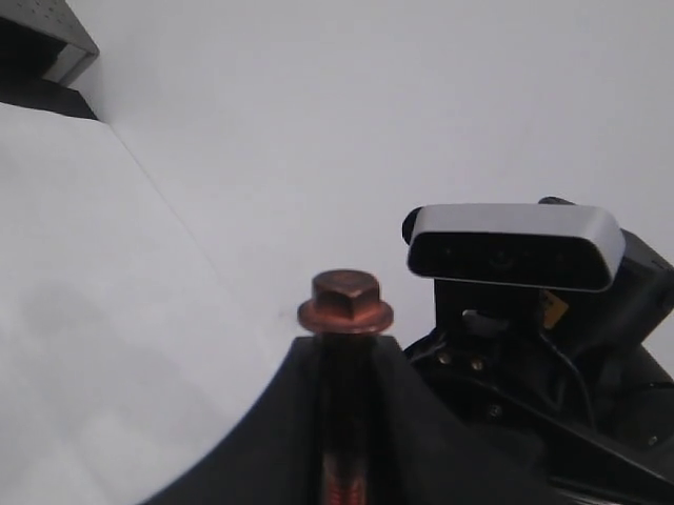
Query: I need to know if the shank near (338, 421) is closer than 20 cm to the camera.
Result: yes
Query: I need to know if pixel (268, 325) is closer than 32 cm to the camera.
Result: no
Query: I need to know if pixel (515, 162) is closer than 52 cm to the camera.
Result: no
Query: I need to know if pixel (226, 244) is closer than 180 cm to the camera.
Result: yes
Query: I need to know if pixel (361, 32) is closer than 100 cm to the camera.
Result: yes
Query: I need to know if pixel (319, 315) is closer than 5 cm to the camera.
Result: no
